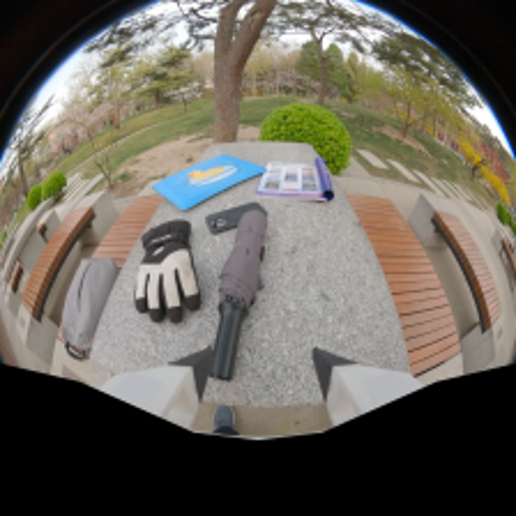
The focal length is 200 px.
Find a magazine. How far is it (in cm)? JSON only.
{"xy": [279, 178], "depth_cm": 63.4}
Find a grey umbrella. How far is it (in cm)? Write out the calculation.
Pixel: (240, 279)
Edges: (219, 291), (253, 296)
Apparent size = sqrt((253 - 219)^2 + (296 - 291)^2) = 34 px
Physical size: about 5.3 cm
Distance = focal length * physical size / apparent size = 200 * 5.3 / 34 = 31.2 cm
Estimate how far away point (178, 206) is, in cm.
52.1
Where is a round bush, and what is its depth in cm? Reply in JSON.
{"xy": [312, 125], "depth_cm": 154.9}
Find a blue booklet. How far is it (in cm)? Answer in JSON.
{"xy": [185, 190], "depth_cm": 57.0}
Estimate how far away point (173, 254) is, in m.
0.354
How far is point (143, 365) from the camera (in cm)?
25.1
